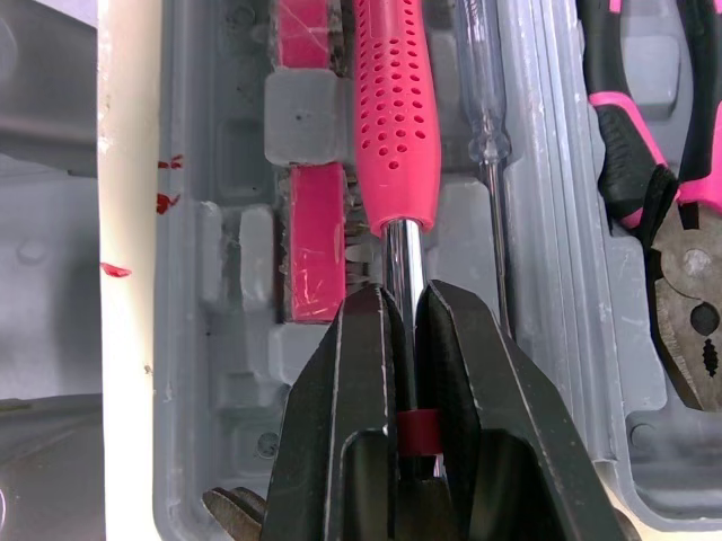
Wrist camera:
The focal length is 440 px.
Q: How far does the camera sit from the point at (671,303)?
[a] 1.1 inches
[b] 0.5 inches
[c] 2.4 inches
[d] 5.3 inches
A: d
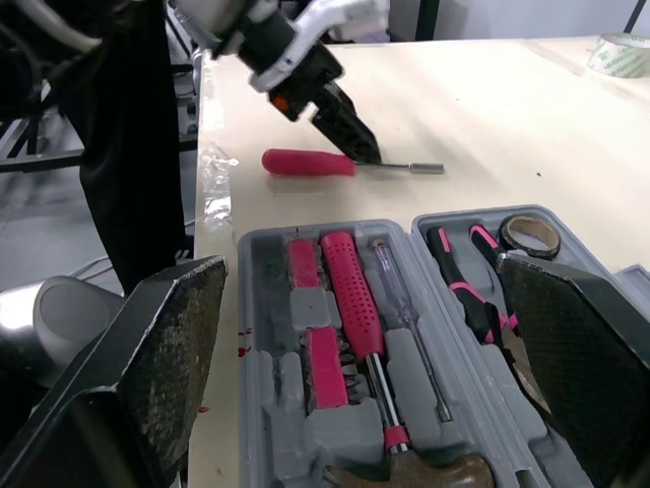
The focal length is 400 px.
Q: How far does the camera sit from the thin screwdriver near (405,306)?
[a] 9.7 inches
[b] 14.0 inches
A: a
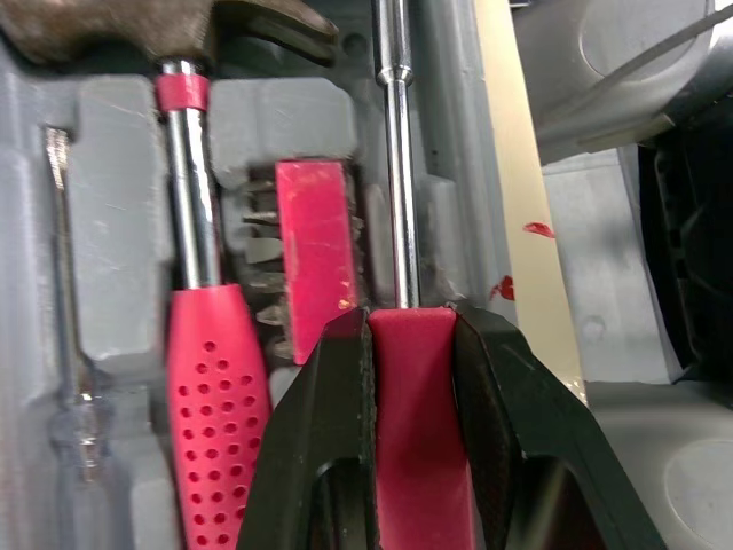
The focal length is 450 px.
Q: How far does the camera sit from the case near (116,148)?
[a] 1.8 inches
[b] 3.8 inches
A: b
